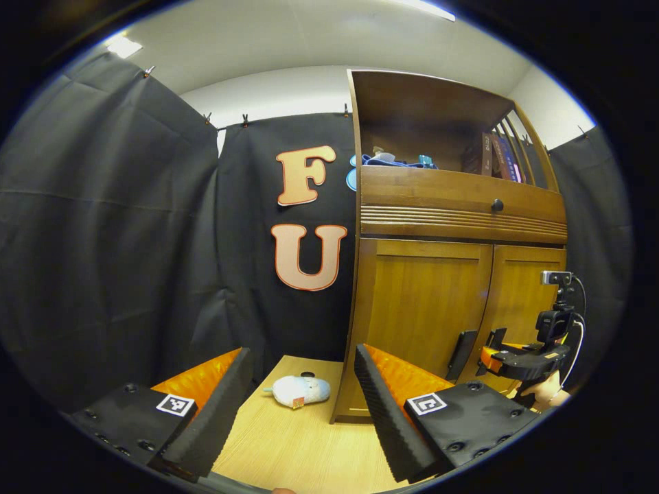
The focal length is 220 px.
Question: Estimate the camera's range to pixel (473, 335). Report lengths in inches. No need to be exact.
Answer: About 12 in

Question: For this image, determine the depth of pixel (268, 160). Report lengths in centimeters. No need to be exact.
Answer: About 95 cm

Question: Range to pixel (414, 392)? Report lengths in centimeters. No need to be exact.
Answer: About 8 cm

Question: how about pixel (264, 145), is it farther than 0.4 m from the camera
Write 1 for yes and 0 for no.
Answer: 1

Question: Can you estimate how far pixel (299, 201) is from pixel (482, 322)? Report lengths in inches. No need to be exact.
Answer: About 33 in

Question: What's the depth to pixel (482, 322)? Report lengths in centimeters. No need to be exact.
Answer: About 30 cm

